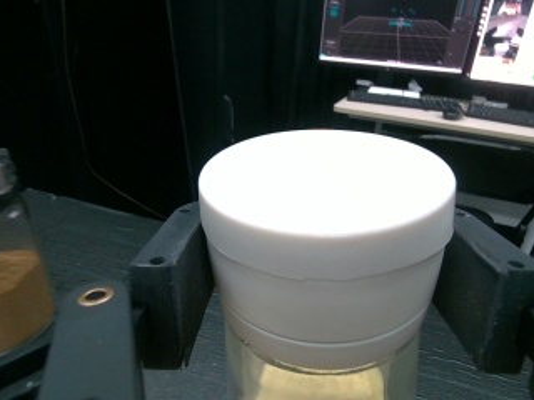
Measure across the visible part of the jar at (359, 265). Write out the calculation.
Physical size: about 4.9 cm
Opposite edges: (212, 265), (441, 265)
Size in pixels = 441 - 212 = 229 px
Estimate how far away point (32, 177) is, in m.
1.25
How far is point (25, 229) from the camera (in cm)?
19.6
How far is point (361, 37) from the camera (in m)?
1.64
